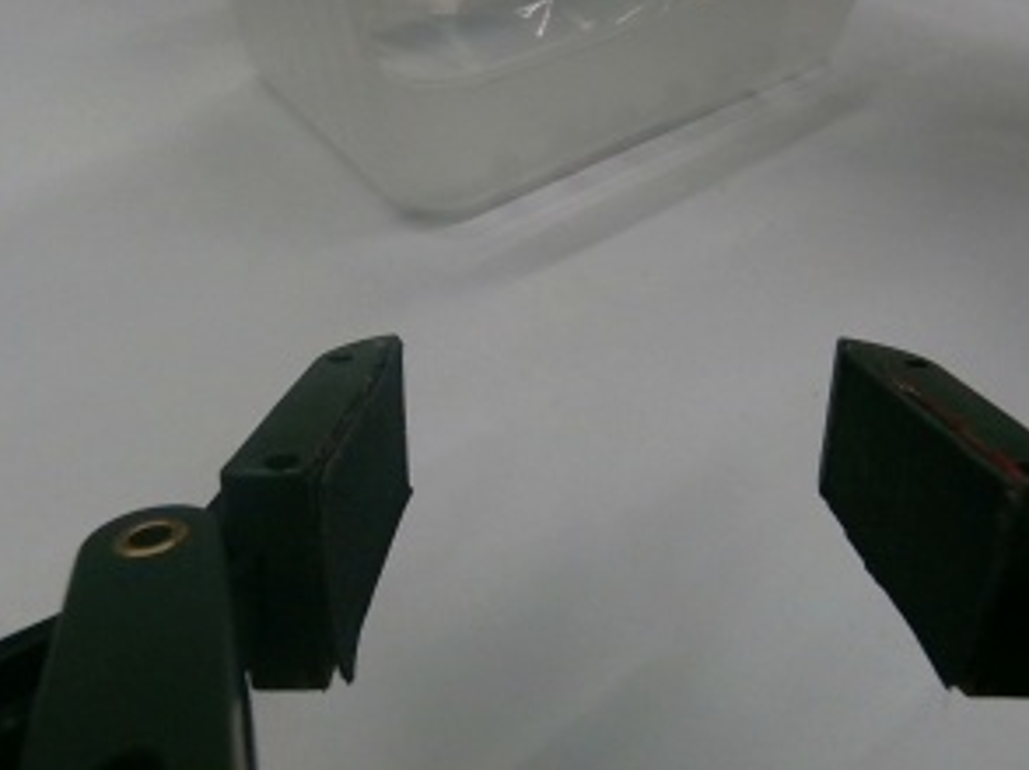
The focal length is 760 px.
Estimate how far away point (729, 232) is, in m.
0.243
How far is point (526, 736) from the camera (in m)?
0.140
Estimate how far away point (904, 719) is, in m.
0.146
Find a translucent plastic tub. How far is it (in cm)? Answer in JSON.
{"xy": [495, 12], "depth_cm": 33.3}
